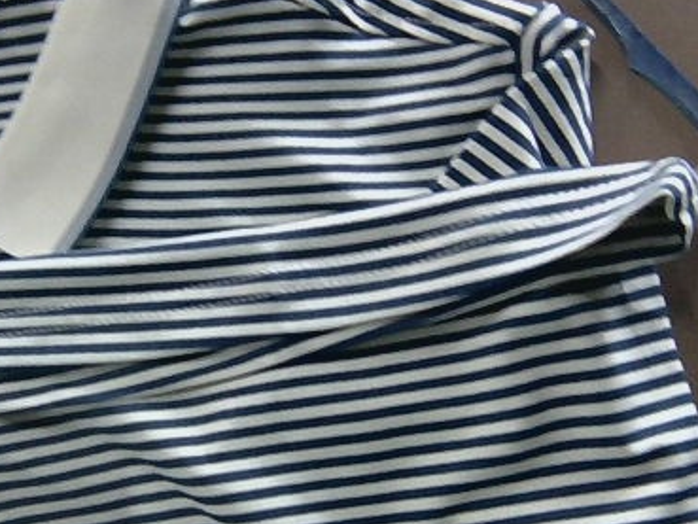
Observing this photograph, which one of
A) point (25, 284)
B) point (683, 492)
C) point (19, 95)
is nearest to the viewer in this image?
point (683, 492)

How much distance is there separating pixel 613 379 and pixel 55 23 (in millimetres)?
215

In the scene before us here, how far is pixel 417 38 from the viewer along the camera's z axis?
0.284m

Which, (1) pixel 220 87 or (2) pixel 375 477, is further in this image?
(1) pixel 220 87

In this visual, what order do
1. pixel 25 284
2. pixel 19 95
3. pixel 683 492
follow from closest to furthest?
pixel 683 492
pixel 25 284
pixel 19 95

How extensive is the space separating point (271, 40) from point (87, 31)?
0.208 ft

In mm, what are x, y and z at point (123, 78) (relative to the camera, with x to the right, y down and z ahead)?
(-75, -61, 292)

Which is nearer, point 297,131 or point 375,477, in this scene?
point 375,477

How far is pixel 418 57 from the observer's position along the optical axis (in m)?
0.283

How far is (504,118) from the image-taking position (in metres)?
0.274

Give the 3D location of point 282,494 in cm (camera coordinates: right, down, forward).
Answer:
(-2.0, 7.2, 26.5)

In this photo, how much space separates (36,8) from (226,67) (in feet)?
0.236

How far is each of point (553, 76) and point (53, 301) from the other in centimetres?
17.0

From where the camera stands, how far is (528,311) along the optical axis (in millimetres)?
266

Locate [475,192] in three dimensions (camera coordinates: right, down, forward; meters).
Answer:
(0.037, -0.020, 0.264)

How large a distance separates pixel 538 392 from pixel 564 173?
6.5 cm

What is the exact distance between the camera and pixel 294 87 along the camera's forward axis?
0.940 ft

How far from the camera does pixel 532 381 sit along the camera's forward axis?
262 millimetres

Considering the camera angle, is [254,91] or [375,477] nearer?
[375,477]

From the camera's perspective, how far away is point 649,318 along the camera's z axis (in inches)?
10.36

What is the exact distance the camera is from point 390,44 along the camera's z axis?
0.284m

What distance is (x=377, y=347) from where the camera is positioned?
10.62 inches

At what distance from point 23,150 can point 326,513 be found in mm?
157
